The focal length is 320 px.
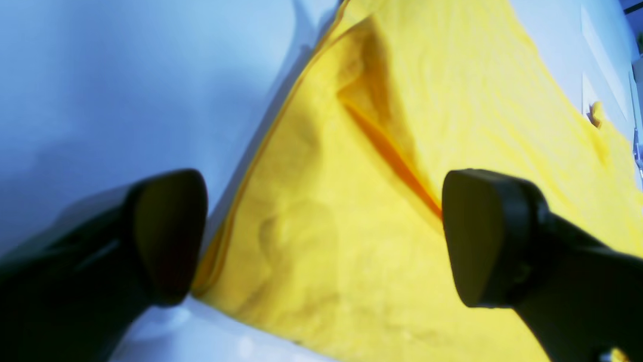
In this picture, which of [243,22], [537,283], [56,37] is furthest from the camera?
[243,22]

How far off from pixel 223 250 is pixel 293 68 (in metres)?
0.090

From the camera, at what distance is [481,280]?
0.073 m

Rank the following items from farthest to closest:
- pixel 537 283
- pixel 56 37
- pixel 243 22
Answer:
pixel 243 22, pixel 56 37, pixel 537 283

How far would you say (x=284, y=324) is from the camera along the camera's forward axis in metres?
0.131

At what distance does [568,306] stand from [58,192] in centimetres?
13.1

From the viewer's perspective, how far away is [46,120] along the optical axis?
0.098 meters

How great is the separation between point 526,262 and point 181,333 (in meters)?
0.108

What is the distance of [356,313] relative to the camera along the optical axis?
151 mm

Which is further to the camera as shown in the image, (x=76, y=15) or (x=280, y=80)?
(x=280, y=80)

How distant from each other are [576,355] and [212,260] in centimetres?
10.8

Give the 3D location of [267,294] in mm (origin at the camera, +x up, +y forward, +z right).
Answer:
(-46, 128, -21)

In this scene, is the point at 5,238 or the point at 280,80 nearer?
the point at 5,238

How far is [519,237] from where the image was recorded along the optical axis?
0.064m

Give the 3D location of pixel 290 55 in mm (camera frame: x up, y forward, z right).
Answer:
(59, 157, -15)

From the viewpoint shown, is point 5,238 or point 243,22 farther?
point 243,22

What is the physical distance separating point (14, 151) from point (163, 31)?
0.209ft

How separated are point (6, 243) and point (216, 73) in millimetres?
87

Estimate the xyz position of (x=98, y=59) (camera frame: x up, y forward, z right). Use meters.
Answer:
(0.040, 0.110, -0.074)

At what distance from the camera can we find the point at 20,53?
0.098 m

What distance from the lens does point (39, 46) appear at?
0.333 feet

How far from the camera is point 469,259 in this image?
78 millimetres

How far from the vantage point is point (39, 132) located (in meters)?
0.097
